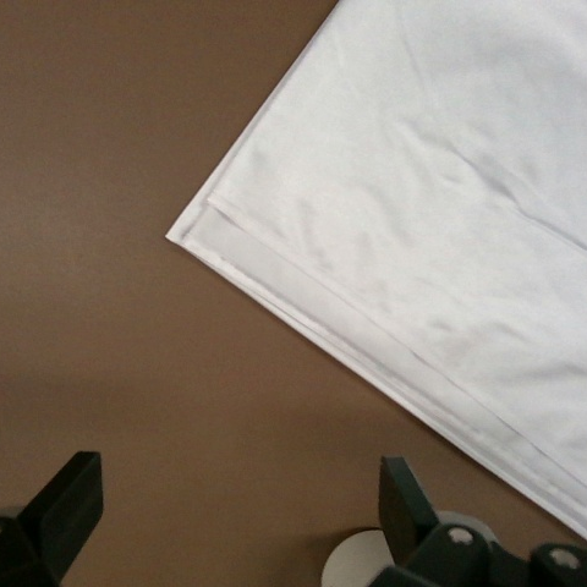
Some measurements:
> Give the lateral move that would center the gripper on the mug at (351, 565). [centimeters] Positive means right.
+6.9
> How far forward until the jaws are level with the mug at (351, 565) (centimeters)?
17.1
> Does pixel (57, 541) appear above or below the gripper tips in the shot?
below
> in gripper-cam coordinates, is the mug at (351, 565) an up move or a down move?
down
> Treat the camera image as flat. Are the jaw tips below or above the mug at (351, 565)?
above
